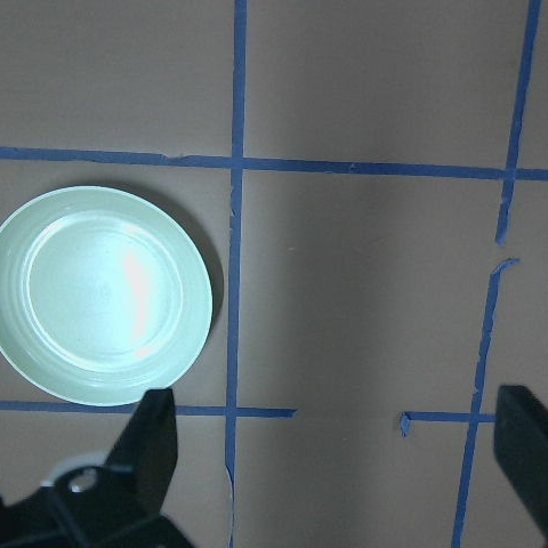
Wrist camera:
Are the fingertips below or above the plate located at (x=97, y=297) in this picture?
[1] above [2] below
[2] below
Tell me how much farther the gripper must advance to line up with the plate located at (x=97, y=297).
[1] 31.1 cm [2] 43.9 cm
[1] 31.1 cm
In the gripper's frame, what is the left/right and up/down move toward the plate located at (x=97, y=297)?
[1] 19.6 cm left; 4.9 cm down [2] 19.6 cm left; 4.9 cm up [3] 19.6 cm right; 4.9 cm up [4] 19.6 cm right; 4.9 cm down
[1] 19.6 cm left; 4.9 cm down
